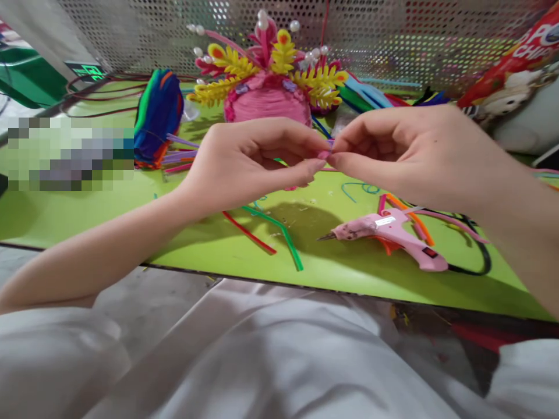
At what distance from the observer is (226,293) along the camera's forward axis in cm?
33.0

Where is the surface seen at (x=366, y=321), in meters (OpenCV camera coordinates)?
(0.142, 0.241, 0.291)

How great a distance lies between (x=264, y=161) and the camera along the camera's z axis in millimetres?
164

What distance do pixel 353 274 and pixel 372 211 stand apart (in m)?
0.125

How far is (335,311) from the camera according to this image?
27.7 centimetres

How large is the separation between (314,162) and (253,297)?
324mm

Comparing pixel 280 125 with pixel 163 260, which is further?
pixel 163 260

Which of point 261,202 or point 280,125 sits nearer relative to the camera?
point 280,125

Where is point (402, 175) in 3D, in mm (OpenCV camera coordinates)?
(74, -27, 108)

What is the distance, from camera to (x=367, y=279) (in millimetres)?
209

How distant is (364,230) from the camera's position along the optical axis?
0.729 feet

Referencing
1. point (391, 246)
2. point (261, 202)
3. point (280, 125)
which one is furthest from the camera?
point (261, 202)

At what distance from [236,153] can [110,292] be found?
1.229 meters

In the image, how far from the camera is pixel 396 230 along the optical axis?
222 millimetres

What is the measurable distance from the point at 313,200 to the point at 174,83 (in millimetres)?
414

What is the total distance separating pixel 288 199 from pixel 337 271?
148mm

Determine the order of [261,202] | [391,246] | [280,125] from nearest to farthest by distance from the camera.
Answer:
[280,125]
[391,246]
[261,202]

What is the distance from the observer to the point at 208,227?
0.818 feet

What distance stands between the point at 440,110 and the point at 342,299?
348mm

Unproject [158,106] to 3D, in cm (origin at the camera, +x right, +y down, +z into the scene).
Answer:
(-20.7, -23.3, 31.9)

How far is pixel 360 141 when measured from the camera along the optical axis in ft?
0.456

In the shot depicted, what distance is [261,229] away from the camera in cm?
24.6
